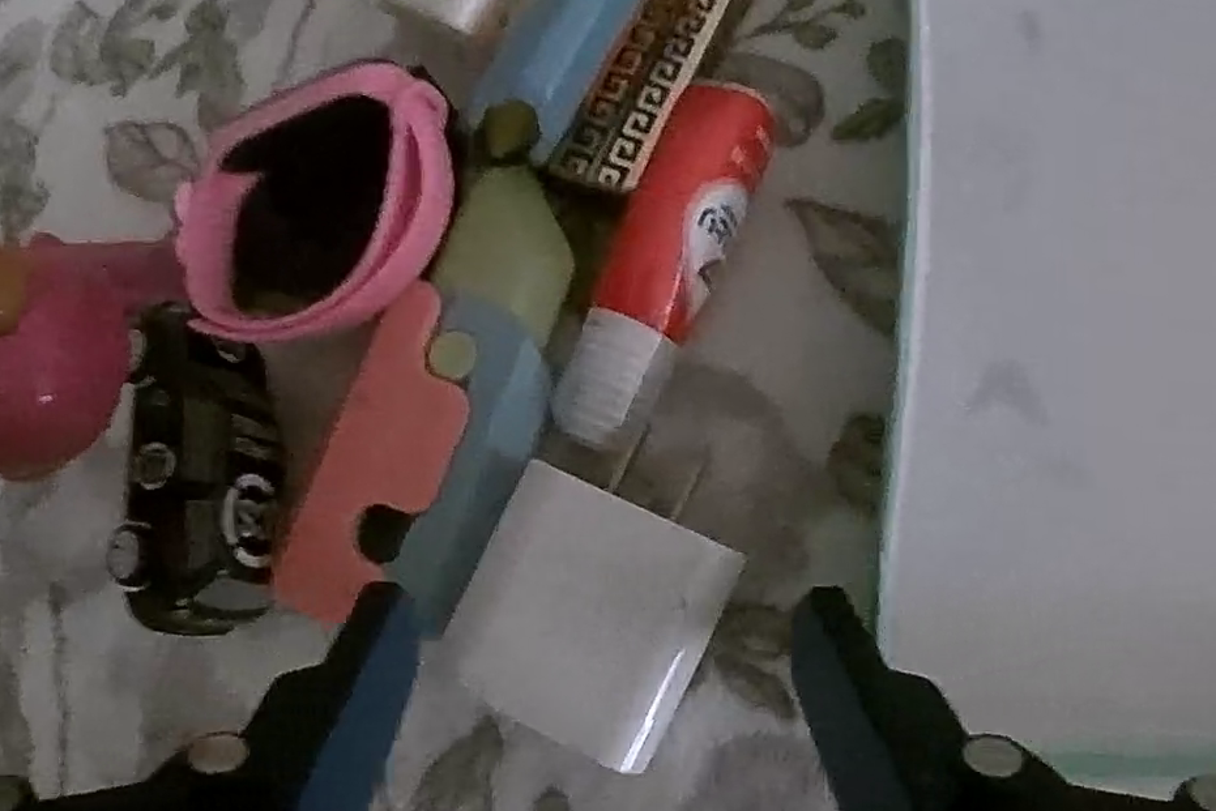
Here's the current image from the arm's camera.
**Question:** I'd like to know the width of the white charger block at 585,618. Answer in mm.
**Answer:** I'd say 41 mm.

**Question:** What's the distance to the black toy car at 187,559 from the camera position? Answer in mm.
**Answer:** The black toy car at 187,559 sits about 138 mm away.

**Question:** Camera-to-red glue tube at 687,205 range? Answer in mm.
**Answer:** Somewhere near 145 mm.

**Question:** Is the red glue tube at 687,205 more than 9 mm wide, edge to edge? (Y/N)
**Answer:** Y

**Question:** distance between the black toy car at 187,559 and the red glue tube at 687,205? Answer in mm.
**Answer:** approx 117 mm

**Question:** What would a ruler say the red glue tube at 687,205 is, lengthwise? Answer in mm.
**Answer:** I'd say 76 mm.

